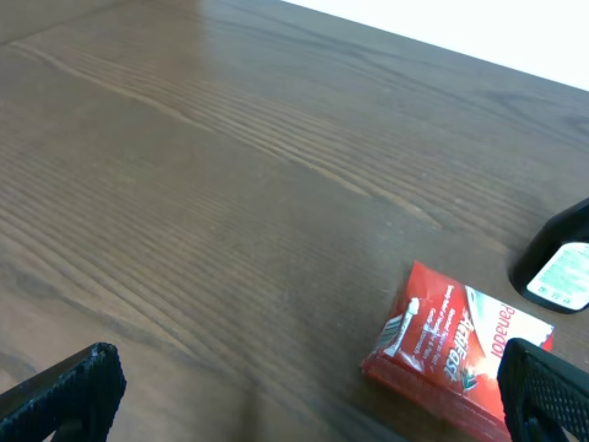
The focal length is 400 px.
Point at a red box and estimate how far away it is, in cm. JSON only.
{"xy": [449, 329], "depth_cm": 21.5}
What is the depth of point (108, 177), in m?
0.32
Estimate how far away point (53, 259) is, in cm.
26.3
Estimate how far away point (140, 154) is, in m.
0.34
